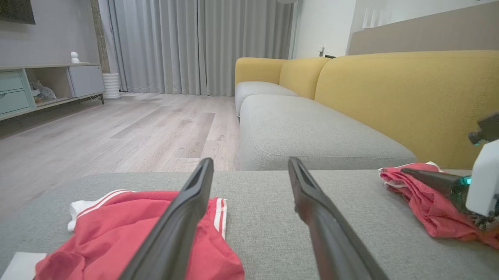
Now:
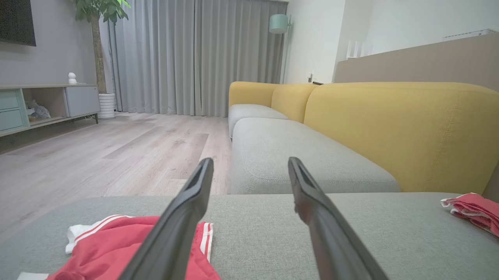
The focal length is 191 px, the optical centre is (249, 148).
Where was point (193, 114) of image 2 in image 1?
[199, 93]
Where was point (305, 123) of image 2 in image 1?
[315, 99]
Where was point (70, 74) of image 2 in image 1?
[72, 54]
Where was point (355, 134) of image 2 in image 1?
[371, 110]
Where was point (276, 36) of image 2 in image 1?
[285, 6]
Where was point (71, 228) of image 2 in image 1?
[72, 204]
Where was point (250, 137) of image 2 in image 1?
[259, 114]
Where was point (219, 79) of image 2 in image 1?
[225, 56]
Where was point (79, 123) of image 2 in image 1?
[85, 104]
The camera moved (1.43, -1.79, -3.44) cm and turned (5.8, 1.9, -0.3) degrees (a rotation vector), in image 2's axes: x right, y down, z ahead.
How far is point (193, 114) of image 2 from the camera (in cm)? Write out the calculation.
Match in image 1: (199, 93)
Lens distortion: small
Corrected for the turn = (199, 93) rotated by (-5.8, -1.9, 0.3) degrees = (194, 113)
Shift in x = 194 - 193 = 1 px, too small to triangulate
Depth by eye ≈ 351.3 cm
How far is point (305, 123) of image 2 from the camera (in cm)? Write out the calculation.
Match in image 1: (315, 99)
Lens distortion: small
Corrected for the turn = (315, 99) rotated by (-5.8, -1.9, 0.3) degrees = (307, 120)
Shift in y = 120 - 123 = -3 px, too small to triangulate
Depth by eye ≈ 161.6 cm
